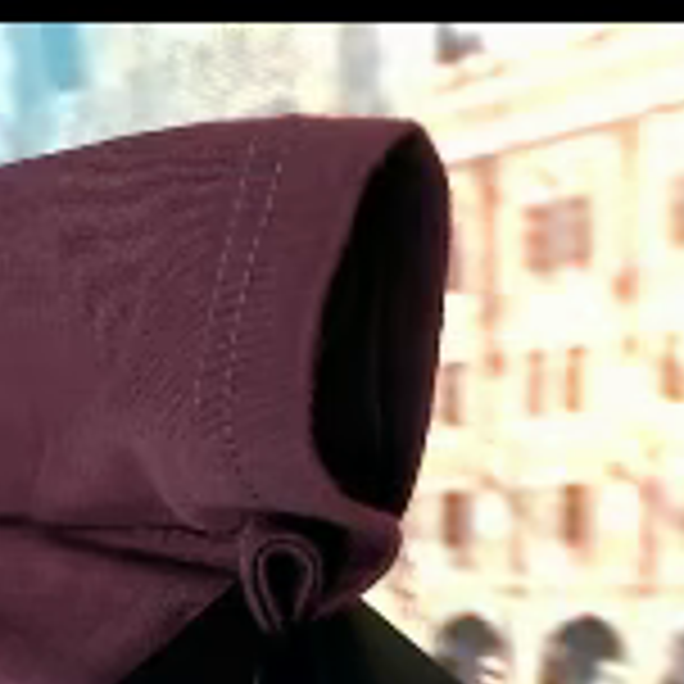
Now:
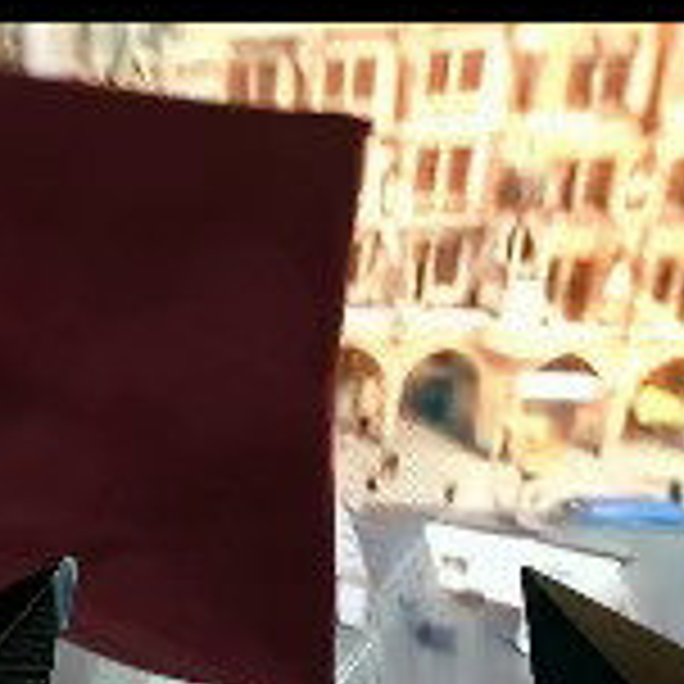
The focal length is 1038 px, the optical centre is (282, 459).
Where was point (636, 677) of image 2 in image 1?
on the gripper
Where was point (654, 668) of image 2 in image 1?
on the gripper
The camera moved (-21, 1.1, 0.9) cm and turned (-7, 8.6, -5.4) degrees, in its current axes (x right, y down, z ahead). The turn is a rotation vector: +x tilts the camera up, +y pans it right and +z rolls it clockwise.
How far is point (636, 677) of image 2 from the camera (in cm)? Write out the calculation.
Match in image 1: it moves with the camera, so can't triangulate
Estimated depth ≈ 12.4 cm
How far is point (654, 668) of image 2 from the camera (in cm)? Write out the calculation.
Match in image 1: it moves with the camera, so can't triangulate
Estimated depth ≈ 12.7 cm
